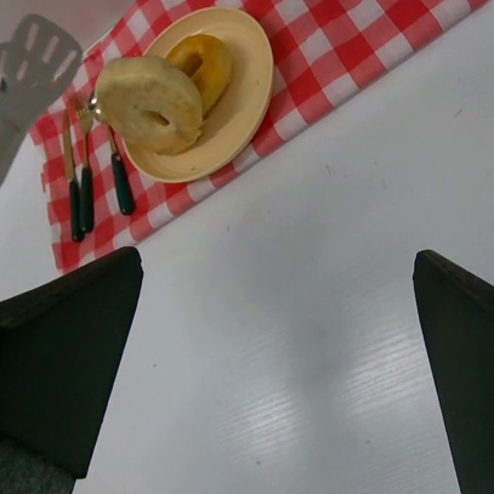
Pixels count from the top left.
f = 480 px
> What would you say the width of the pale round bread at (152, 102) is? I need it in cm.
approximately 10.0 centimetres
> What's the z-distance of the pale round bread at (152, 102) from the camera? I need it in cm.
approximately 45.5 centimetres
